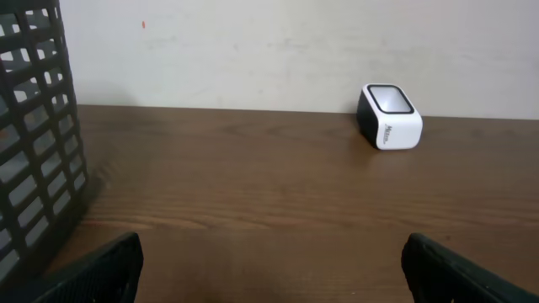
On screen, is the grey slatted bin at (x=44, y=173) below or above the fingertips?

above

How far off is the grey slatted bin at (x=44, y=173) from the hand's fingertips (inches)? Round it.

9

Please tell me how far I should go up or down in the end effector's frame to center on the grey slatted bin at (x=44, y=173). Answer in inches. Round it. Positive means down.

2

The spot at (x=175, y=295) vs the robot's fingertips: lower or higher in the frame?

lower

